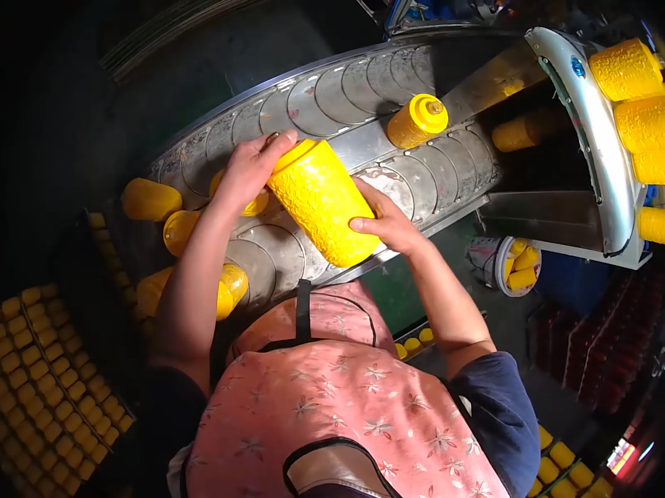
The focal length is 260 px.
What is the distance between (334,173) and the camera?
0.287 metres

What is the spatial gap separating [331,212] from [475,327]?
26.6cm

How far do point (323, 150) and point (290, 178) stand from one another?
0.174ft

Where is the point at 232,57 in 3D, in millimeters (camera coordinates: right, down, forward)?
(-579, -1134, 1101)

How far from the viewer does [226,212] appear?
263mm

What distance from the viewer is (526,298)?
4.817 feet

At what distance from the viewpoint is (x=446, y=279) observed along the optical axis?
342 millimetres

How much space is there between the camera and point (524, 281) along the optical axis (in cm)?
109.3

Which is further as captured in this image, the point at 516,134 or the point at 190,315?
the point at 516,134

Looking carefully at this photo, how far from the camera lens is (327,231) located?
0.301 metres

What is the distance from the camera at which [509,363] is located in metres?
0.228

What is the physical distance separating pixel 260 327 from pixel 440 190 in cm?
53.4

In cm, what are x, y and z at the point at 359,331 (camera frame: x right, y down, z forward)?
(4.5, 13.9, 40.9)

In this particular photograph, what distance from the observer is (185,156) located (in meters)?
0.529

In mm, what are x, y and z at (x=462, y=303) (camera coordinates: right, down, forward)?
(190, 79, 333)

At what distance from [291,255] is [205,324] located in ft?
1.088

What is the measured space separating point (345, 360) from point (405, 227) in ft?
0.612

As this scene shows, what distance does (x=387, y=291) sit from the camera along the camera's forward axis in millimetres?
1312

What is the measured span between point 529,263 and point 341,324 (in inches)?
47.21
